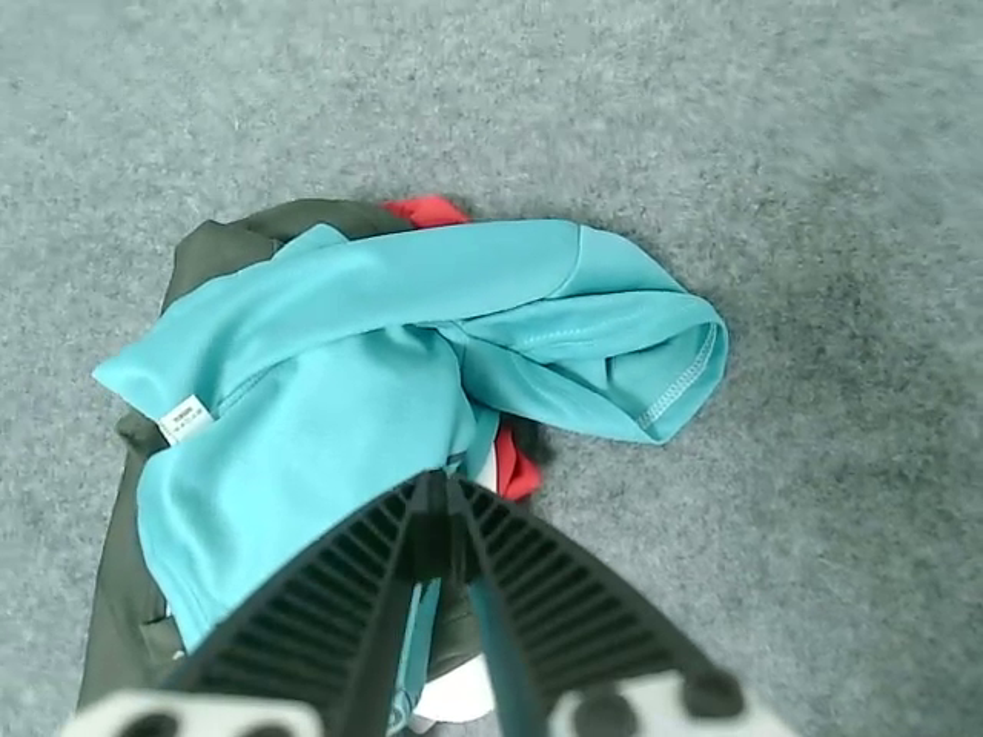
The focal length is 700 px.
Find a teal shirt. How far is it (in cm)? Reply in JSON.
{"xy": [349, 367], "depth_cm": 23.9}
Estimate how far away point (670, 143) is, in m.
0.312
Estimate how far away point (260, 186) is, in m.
0.349
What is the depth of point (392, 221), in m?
0.292
